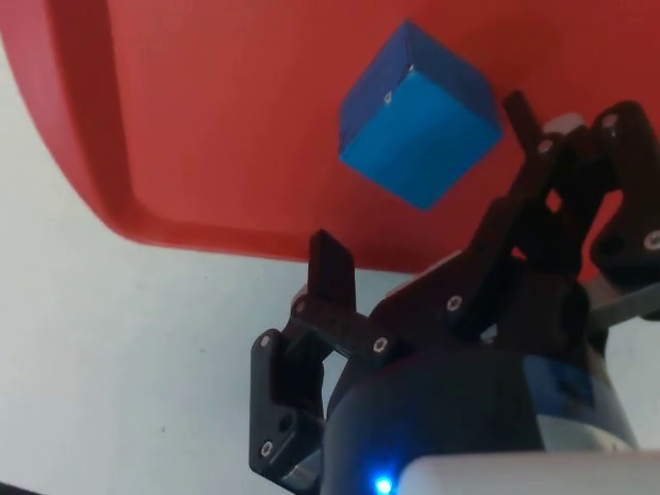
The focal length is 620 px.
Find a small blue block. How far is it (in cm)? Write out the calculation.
Location: (420, 121)
Edge pixels: (376, 180), (465, 61)
Span in pixels = √((465 - 376)² + (180 - 61)²) = 149 px
Physical span ≈ 6.4 cm
Distance = focal length × physical span / span in pixels = 620 × 6.4 / 149 = 26.6 cm
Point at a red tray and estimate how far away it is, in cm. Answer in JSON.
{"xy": [184, 112], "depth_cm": 30.4}
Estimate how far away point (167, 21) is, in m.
0.271
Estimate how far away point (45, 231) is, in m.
0.365
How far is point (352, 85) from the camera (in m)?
0.291
